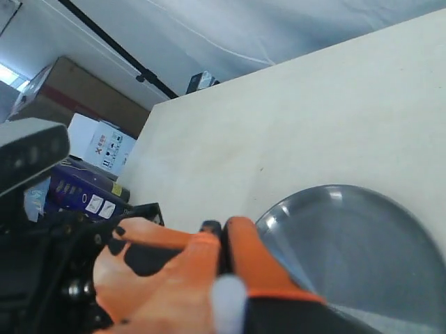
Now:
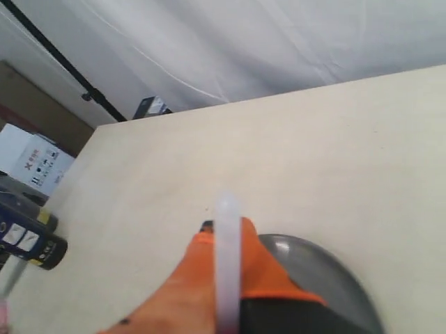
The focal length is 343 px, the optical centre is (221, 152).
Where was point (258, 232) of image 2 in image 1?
[313, 184]
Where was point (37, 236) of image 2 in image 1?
[114, 205]
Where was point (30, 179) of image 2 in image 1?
[101, 162]
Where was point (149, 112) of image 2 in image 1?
[199, 87]
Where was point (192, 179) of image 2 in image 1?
[245, 142]
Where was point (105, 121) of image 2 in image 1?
[159, 100]
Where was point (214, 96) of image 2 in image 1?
[260, 60]
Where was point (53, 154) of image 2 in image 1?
[118, 138]
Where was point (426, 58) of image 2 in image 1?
out of view
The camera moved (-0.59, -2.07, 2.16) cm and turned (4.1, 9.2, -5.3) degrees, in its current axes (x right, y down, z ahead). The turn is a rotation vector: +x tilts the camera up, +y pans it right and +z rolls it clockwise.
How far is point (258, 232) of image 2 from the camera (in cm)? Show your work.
In image 1: (313, 184)
Lens distortion: small
With the camera's turn undone = (313, 184) rotated by (-4.1, -9.2, 5.3) degrees = (252, 213)
Shift in y = 213 - 232 = -19 px
Pixels from centre = 213 - 152 = 61 px
Depth = (focal length * move down - pixels from centre * move ahead) / shift = (343 * (-2.07) - 61 * 2.16) / (-19) = (-710.01 - 131.76) / (-19) = -841.77 / (-19) = 44.3 cm
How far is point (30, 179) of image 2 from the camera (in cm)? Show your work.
In image 1: (101, 162)
Lens distortion: small
With the camera's turn undone = (101, 162) rotated by (-4.1, -9.2, 5.3) degrees = (33, 174)
Shift in y = 174 - 179 = -5 px, too small to triangulate
Depth by eye ≈ 146.6 cm
